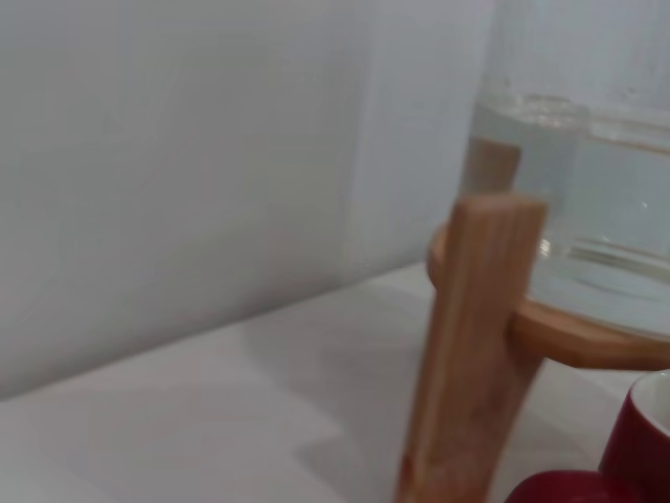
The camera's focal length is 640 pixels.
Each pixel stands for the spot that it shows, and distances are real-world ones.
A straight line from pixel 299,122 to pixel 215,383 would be 0.16 metres long.
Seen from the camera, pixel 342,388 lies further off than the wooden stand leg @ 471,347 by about 0.13 metres.
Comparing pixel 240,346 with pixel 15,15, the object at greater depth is pixel 240,346.
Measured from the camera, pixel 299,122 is 0.38 metres away.
